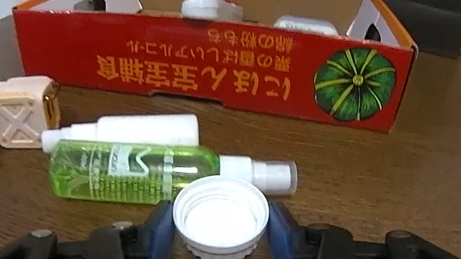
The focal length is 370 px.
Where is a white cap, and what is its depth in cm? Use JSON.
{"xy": [274, 177], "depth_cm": 19.2}
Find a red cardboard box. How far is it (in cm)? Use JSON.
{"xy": [138, 46], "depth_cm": 27.4}
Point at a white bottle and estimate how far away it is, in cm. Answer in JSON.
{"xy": [138, 130], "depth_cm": 21.2}
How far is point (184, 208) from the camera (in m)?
0.141
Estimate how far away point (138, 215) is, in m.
0.190
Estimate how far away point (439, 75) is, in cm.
38.4
